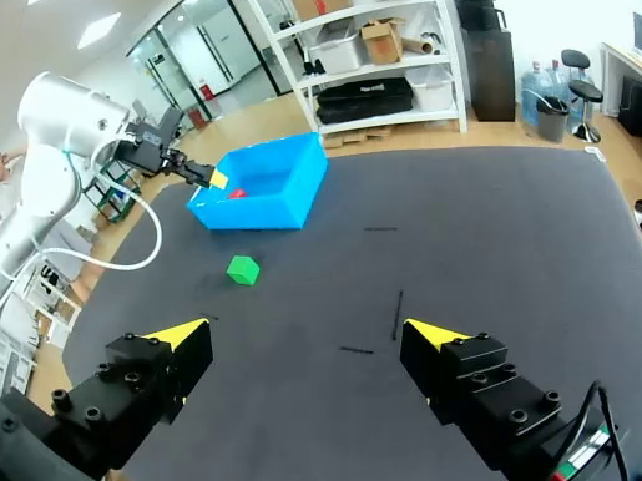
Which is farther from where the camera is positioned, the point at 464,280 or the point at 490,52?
the point at 490,52

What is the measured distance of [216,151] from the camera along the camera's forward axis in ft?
8.997

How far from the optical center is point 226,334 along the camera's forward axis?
326 millimetres

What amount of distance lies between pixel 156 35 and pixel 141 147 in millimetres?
4592

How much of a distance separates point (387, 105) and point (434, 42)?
1.933ft

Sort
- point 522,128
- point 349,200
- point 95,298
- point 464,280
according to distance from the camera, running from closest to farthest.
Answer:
point 464,280, point 349,200, point 95,298, point 522,128

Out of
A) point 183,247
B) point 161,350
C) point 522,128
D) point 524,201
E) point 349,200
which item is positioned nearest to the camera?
point 161,350

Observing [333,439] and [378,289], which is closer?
[333,439]

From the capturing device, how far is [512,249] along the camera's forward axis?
0.251 m

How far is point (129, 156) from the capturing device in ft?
0.963

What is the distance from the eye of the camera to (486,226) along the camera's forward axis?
28.5 centimetres

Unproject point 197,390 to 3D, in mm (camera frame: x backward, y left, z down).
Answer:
(-279, 160, 199)

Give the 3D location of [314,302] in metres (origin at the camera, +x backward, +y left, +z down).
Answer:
(-0.314, 0.007, 0.075)

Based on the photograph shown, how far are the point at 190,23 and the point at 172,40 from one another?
45.6 cm

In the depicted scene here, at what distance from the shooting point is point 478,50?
3.647 feet

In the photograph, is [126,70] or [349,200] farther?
[126,70]

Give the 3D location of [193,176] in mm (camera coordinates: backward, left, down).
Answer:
(-355, 190, -95)

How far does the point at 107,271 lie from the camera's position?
0.587 m

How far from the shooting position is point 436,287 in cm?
26.7

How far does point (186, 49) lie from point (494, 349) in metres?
4.671

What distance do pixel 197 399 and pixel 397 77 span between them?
2.105m

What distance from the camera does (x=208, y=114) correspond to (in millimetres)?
3688

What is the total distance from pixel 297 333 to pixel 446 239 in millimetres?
212
